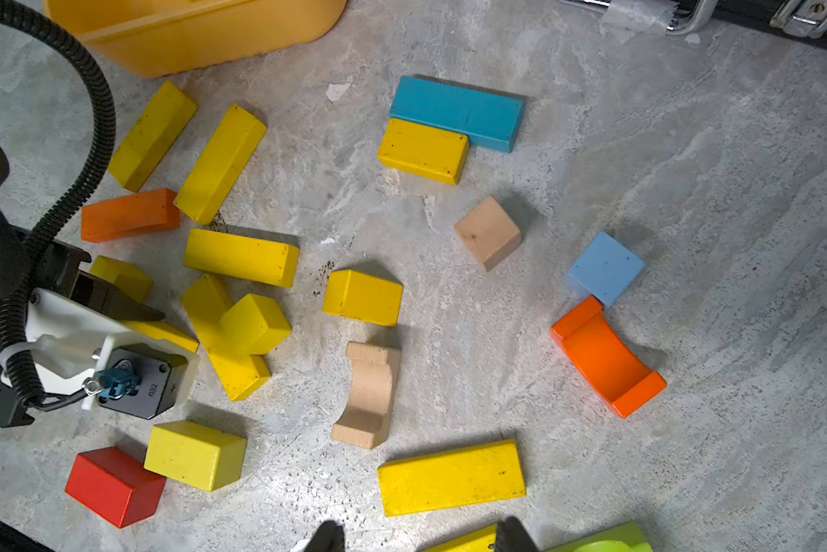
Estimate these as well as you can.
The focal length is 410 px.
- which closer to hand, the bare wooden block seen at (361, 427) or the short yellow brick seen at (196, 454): the bare wooden block
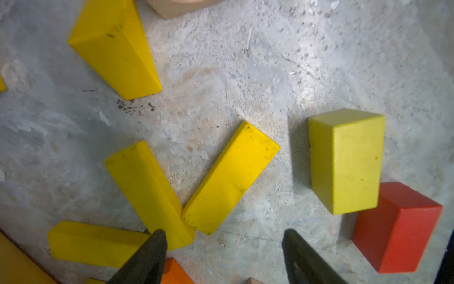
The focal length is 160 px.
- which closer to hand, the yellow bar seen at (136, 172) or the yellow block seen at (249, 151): the yellow block
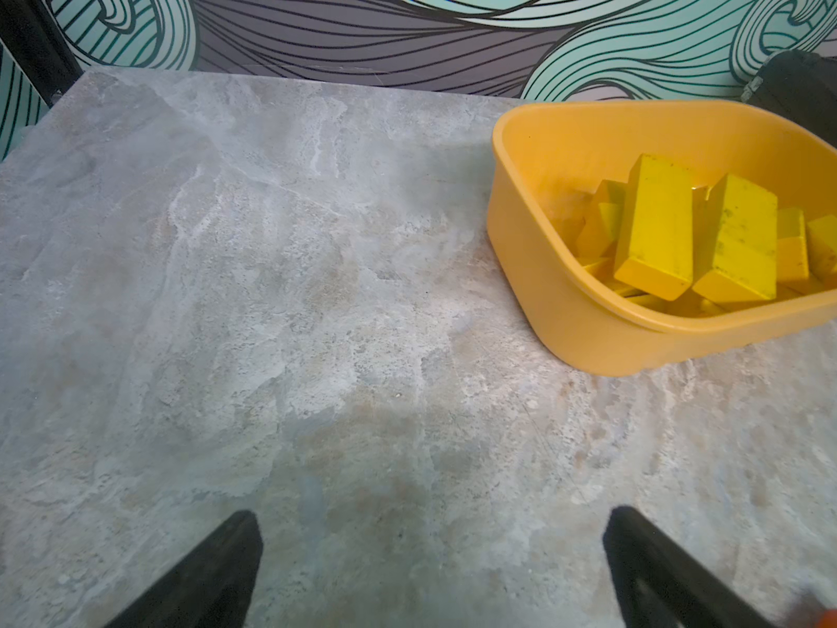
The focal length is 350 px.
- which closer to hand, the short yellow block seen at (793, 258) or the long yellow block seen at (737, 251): the long yellow block
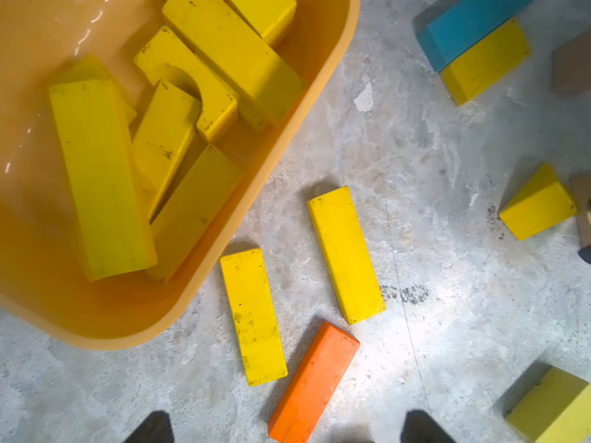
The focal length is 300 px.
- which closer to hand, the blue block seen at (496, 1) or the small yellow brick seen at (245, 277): the small yellow brick
